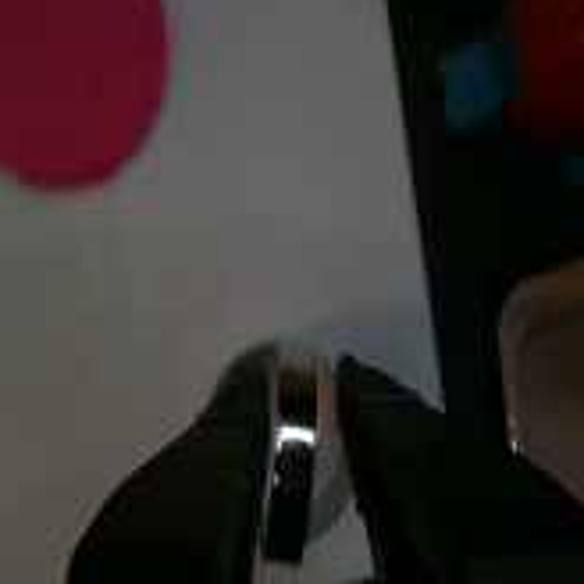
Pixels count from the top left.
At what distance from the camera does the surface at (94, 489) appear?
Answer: Approximately 0.204 m
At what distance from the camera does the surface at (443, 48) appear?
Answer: Approximately 0.236 m
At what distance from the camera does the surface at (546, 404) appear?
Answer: Approximately 0.232 m
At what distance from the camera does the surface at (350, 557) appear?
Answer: Approximately 0.211 m
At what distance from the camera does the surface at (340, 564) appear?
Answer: Approximately 0.211 m
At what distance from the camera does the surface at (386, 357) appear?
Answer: Approximately 0.217 m
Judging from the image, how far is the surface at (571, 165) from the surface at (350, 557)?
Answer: Approximately 0.150 m
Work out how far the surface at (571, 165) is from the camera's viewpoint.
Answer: Approximately 0.236 m
